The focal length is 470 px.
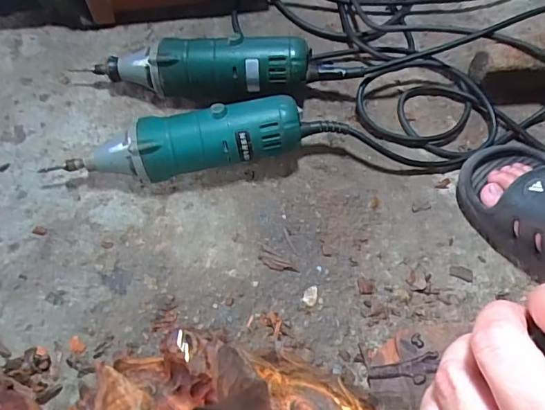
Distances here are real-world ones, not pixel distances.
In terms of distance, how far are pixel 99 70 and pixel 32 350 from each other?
26.7 cm

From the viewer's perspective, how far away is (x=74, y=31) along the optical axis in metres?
0.506

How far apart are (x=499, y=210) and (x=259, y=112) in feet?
0.748

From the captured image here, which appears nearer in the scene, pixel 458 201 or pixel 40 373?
pixel 40 373

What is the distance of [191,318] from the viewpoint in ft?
1.269

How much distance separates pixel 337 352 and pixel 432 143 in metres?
0.234

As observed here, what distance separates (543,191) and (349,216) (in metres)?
0.167

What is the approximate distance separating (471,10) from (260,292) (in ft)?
1.383

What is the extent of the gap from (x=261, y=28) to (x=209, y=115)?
0.592 feet

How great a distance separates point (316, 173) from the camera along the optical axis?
1.476ft

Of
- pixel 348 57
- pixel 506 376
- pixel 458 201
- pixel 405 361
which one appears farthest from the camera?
pixel 348 57

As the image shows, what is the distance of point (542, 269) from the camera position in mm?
408

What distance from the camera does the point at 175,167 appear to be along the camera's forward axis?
0.407m

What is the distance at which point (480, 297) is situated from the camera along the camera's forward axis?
41.1cm

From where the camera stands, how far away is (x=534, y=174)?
416 mm

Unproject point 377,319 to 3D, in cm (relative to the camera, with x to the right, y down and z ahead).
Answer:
(9.0, 9.7, 39.6)

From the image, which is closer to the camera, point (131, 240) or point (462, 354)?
point (462, 354)

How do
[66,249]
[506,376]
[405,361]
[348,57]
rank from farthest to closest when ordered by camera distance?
1. [348,57]
2. [66,249]
3. [405,361]
4. [506,376]

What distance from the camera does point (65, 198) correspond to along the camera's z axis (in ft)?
1.410

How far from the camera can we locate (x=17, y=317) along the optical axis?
38.3 centimetres

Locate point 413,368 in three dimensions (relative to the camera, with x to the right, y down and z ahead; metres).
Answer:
(0.107, 0.123, 0.353)

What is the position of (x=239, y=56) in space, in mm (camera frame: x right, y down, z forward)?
(-31, -138, 434)
